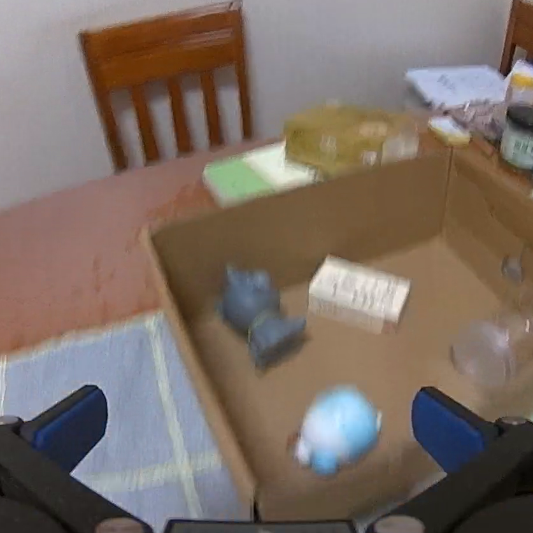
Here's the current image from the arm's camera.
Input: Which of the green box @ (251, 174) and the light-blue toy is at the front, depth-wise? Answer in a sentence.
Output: The light-blue toy is closer to the camera.
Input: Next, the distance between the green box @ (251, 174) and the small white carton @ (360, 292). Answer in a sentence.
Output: That's roughly 236 millimeters.
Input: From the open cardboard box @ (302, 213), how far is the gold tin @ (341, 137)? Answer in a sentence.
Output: The distance is about 156 millimeters.
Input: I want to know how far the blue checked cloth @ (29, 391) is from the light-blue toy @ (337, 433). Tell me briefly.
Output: 254 millimeters or so.
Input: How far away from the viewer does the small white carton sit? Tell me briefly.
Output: About 383 millimeters.
